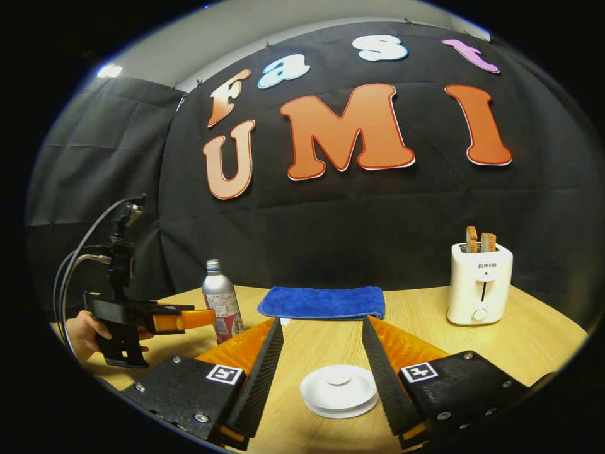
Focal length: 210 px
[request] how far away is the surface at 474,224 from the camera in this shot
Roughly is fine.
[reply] 0.39 m
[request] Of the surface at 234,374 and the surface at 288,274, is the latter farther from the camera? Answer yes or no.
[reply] yes
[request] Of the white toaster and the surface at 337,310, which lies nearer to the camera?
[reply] the white toaster
